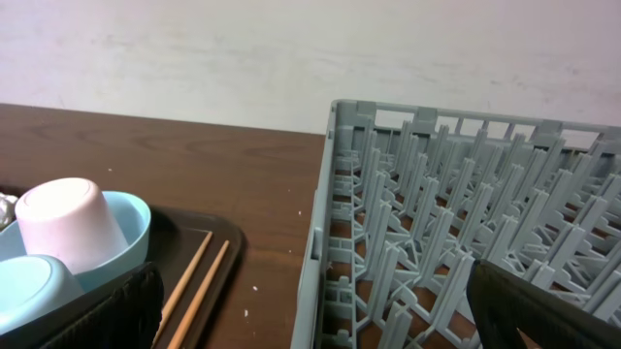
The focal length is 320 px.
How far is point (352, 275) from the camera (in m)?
0.293
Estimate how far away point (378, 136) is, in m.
0.508
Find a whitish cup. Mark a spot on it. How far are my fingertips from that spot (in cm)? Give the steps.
Where the fingertips would meet: at (306, 288), depth ≈ 9.5 cm
Whitish cup: at (70, 229), depth ≈ 24.4 cm
Ahead = object depth − fingertip depth = 24.4 − 9.5 = 14.9 cm
Right of the fingertips ≈ -18.5 cm
Down from the fingertips ≈ 0.9 cm
Straight-line distance = √(ahead² + right² + down²) = √(14.9² + (-18.5)² + 0.9²) = 23.8 cm
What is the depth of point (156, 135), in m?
0.564
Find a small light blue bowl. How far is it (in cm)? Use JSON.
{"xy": [130, 209], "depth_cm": 31.0}
